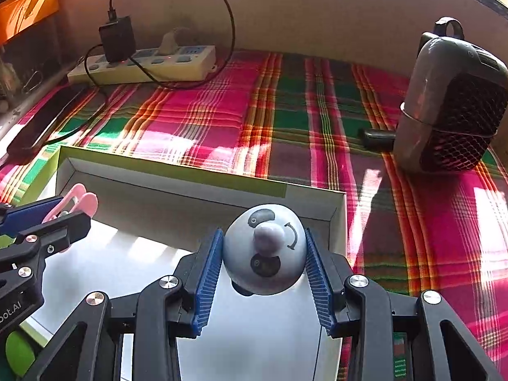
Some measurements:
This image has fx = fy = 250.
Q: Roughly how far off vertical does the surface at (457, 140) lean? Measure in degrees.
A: 1
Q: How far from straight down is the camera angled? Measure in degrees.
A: 38
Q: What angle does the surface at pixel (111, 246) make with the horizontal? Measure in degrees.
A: 3
